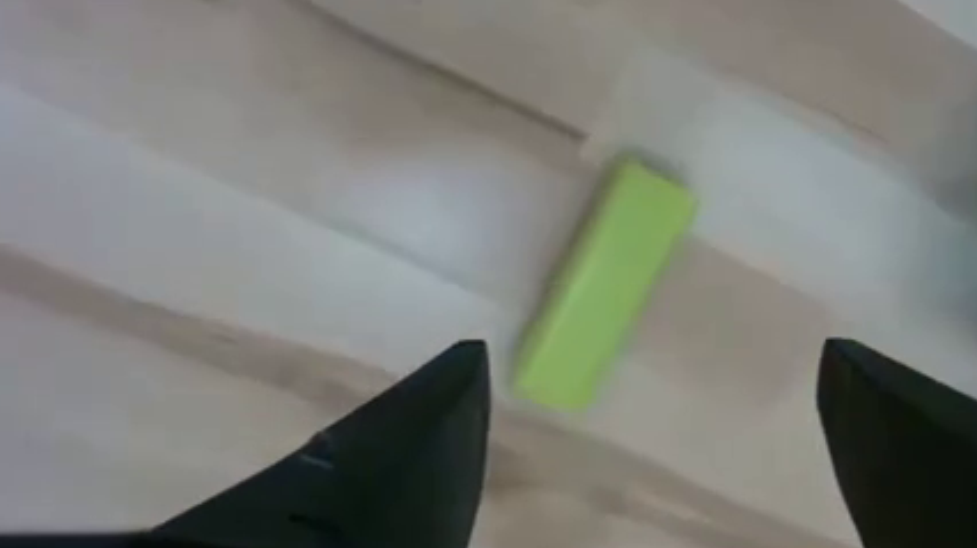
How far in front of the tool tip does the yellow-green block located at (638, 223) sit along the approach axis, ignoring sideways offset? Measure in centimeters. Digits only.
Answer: 11.5
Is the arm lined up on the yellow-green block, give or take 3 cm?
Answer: Yes
